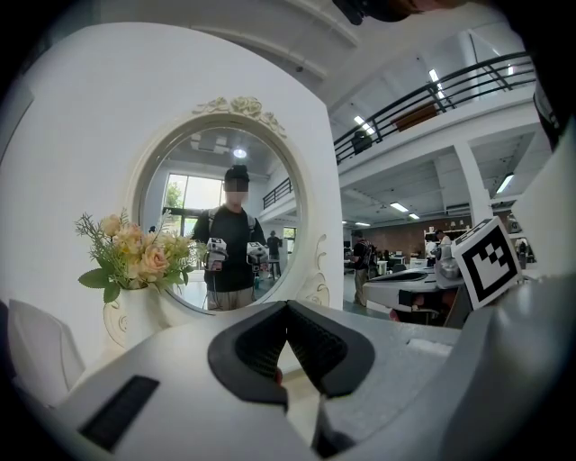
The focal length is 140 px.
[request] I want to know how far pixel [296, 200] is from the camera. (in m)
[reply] around 0.453 m
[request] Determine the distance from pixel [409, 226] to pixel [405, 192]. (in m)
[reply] around 2.436 m
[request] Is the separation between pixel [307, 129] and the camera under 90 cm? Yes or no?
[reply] yes
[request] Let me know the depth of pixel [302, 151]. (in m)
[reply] around 0.475 m
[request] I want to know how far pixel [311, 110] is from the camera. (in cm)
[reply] around 56.8 cm
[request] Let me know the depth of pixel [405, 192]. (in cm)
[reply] around 297.5 cm
